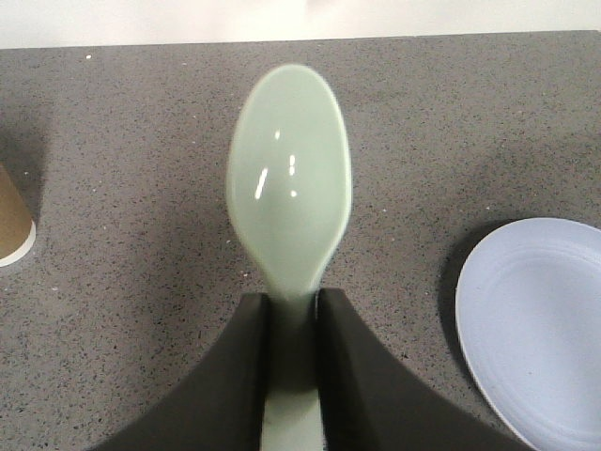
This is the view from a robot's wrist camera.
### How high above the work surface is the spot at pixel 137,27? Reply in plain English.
It's 2.8 centimeters up.

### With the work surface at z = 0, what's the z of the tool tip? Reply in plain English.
The tips are 28.3 centimeters up.

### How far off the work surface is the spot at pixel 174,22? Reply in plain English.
It's 3.4 centimeters up.

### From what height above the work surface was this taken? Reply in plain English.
It's 40.1 centimeters up.

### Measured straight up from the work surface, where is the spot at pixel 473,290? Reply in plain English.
It's 2.2 centimeters up.

